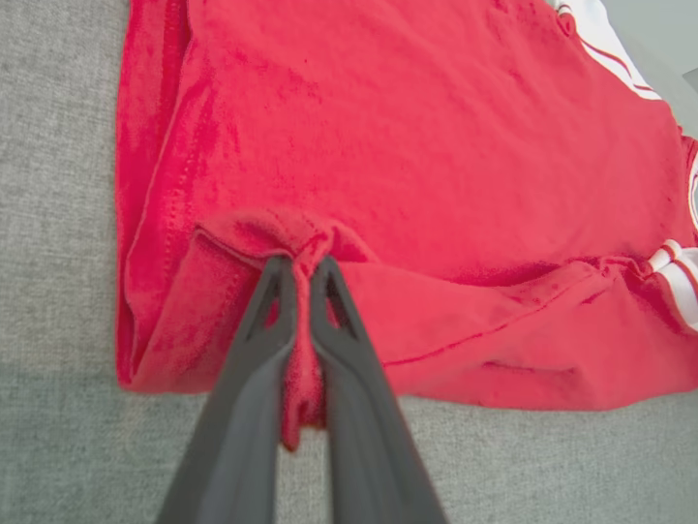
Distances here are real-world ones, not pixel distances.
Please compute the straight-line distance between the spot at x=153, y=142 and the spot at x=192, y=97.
2.0 centimetres.
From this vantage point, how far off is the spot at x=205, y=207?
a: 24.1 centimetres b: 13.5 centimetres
b
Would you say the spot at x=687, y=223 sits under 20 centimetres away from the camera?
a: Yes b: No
b
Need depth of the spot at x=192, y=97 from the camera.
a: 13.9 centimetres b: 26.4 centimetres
a
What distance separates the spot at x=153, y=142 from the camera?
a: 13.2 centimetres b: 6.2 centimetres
a
